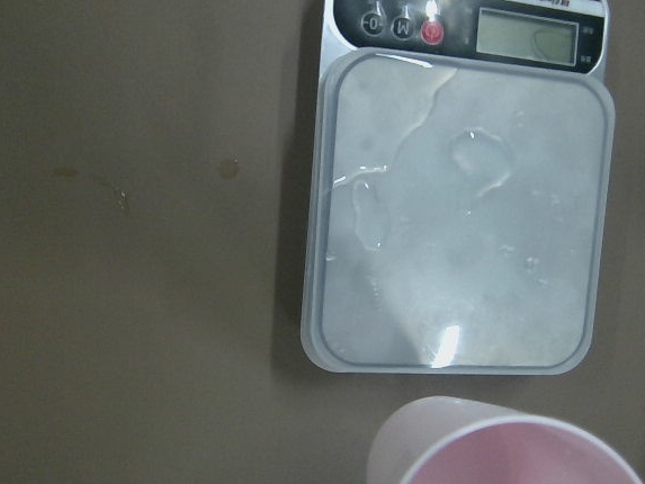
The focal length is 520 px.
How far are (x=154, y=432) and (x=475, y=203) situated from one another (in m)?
0.195

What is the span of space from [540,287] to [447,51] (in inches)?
4.84

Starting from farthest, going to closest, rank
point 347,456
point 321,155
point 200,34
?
point 347,456 → point 200,34 → point 321,155

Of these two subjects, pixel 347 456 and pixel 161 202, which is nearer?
pixel 161 202

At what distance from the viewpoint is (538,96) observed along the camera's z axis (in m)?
0.245

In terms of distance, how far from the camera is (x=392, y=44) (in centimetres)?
24.7

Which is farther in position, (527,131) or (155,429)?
(155,429)

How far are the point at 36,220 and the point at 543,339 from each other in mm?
249

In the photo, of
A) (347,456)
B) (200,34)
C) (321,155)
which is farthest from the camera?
(347,456)

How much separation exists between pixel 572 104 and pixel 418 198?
8.9 cm

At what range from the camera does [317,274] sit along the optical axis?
0.235 meters

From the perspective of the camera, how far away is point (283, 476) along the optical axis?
10.92 inches

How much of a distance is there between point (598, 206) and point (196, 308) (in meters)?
0.205

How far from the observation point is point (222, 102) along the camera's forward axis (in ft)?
0.847

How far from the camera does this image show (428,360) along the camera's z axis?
246 mm

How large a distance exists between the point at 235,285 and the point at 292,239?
0.037 m

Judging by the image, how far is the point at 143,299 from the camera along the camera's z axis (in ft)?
0.852

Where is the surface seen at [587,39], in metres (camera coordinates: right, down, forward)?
(0.135, -0.103, 0.263)

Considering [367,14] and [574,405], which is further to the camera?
[574,405]

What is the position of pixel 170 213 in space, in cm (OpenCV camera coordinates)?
(-7.4, -1.4, 25.9)

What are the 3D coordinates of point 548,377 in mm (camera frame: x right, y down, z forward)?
(130, 78, 298)

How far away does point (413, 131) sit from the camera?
9.30 inches

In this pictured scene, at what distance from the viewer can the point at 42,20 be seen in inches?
9.57
